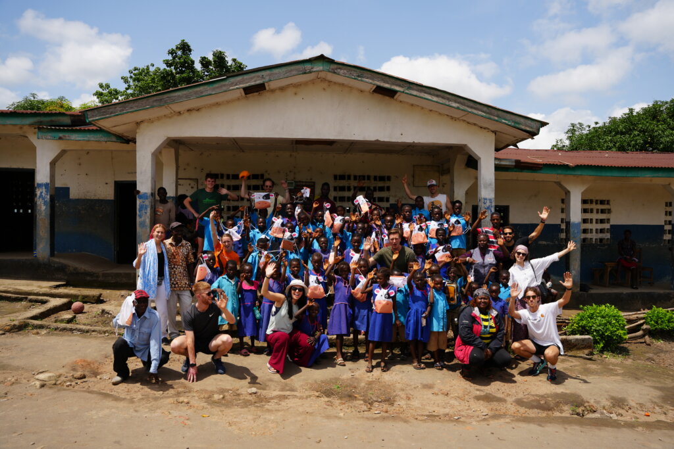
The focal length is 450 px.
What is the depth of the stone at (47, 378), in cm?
499.2
